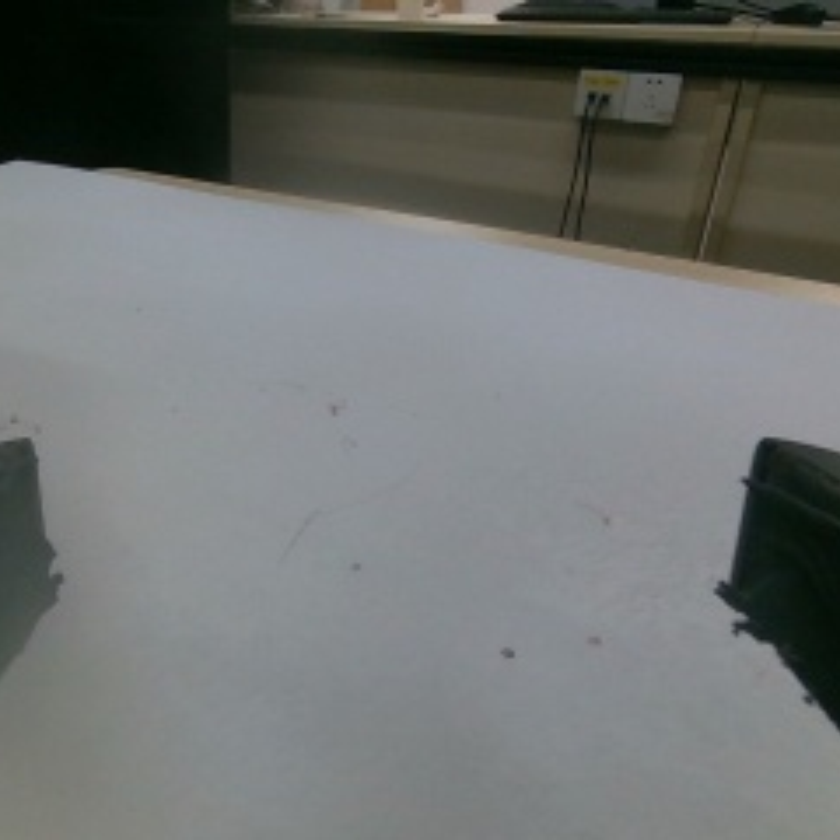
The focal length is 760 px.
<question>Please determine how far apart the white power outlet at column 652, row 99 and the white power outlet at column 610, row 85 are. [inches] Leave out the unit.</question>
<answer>3</answer>
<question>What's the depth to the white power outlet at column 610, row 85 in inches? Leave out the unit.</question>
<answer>53</answer>
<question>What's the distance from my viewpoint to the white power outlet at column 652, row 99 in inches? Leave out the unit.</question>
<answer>52</answer>
